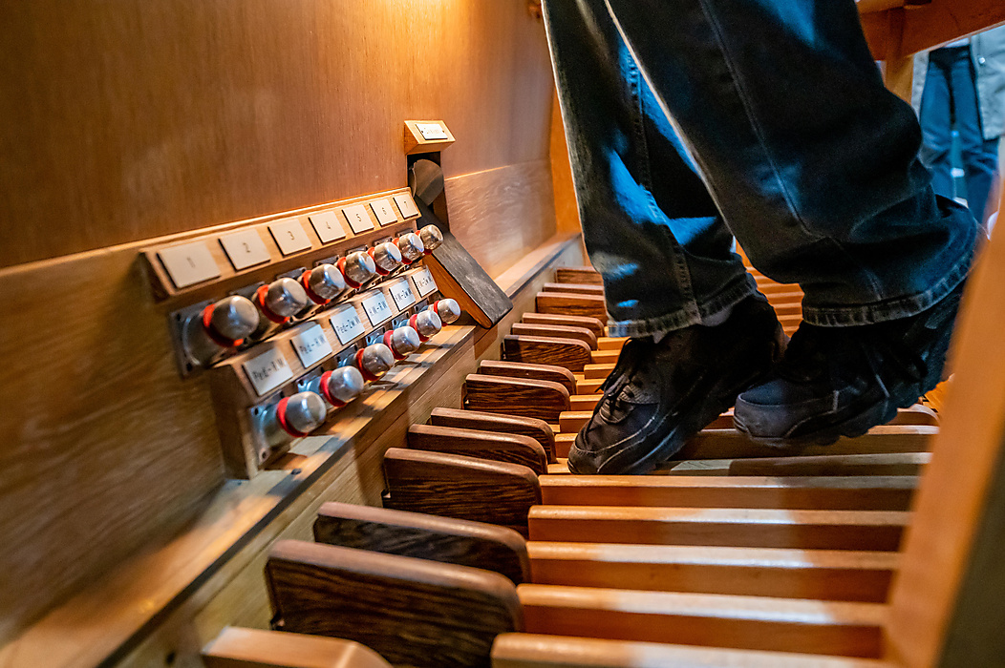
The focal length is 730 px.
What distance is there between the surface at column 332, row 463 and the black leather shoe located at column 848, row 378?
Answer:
57.3 cm
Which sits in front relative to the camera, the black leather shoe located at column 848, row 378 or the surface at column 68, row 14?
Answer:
the surface at column 68, row 14
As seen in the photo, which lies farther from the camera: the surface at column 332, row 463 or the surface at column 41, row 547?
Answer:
the surface at column 332, row 463
